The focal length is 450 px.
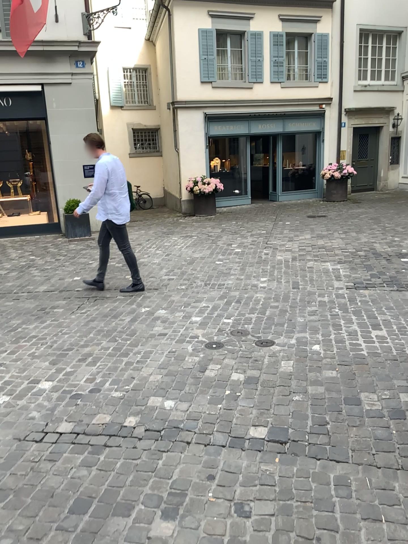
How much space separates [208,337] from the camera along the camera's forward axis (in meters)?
3.93

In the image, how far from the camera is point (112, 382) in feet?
10.7

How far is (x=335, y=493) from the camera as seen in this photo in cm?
213

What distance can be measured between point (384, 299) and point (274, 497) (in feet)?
9.93

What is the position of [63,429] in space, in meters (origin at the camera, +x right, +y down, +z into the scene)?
(-0.84, 0.99, 2.75)

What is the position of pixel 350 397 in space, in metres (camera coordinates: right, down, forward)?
(0.95, 0.84, 2.90)

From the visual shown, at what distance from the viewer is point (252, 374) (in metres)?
3.26

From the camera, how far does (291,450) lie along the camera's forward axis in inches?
96.7

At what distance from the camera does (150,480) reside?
2271 millimetres

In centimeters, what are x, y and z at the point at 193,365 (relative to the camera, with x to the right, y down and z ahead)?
(-7, 75, 344)

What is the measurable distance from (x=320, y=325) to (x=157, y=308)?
1.69 metres

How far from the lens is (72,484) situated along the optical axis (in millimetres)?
2260

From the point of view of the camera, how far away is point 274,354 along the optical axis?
11.6ft

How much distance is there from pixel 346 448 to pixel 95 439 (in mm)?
1408

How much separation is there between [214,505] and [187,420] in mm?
728

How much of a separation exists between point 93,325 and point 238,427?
213cm

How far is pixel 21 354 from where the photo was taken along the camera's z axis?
12.4 feet
